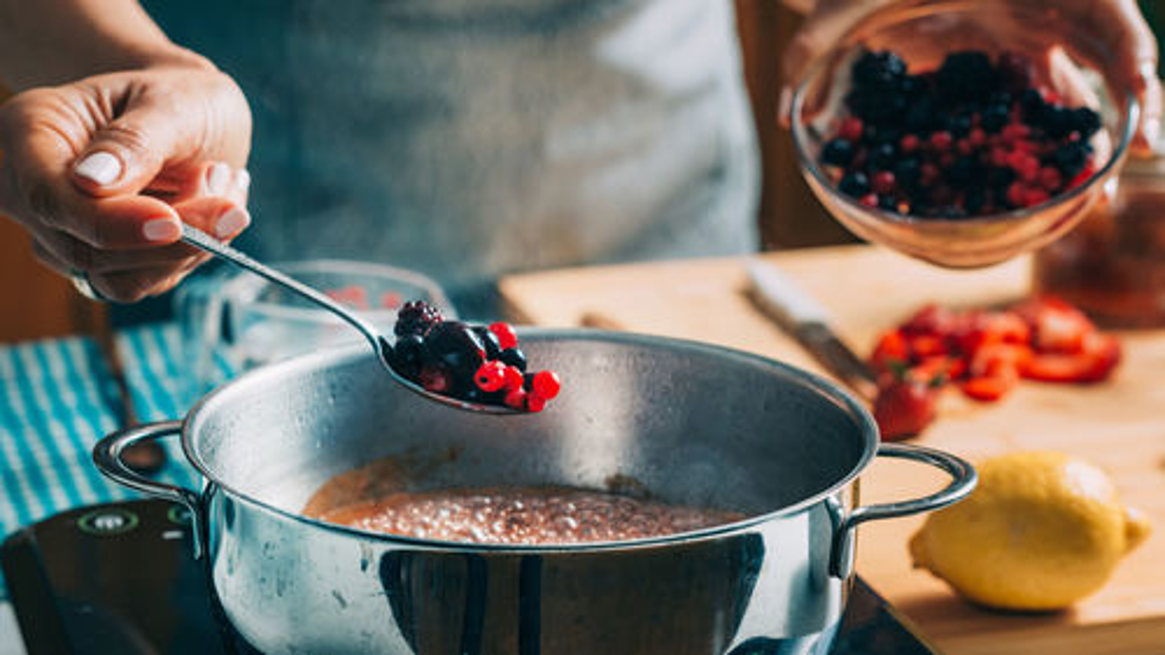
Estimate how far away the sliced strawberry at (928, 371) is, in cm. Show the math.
Endpoints: (904, 372), (962, 364)
Real size ~ 2.7 cm
Apparent size = sqrt((962 - 904)**2 + (372 - 364)**2) = 59 px
Focal length ~ 2570 px
Depth = focal length * real size / apparent size = 2570 * 2.7 / 59 = 117.6 cm
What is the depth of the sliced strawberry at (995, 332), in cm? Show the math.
Endpoints: (951, 338), (1029, 328)
Real size ~ 3.7 cm
Apparent size = sqrt((1029 - 951)**2 + (338 - 328)**2) = 79 px
Depth = focal length * real size / apparent size = 2570 * 3.7 / 79 = 120.4 cm
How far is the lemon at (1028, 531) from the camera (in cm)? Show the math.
Endpoints: (1096, 465), (968, 600)
Real size ~ 6.6 cm
Apparent size = sqrt((1096 - 968)**2 + (600 - 465)**2) = 186 px
Depth = focal length * real size / apparent size = 2570 * 6.6 / 186 = 91.2 cm
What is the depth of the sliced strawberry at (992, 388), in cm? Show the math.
Endpoints: (961, 387), (1017, 384)
Real size ~ 2.5 cm
Apparent size = sqrt((1017 - 961)**2 + (387 - 384)**2) = 56 px
Depth = focal length * real size / apparent size = 2570 * 2.5 / 56 = 114.7 cm
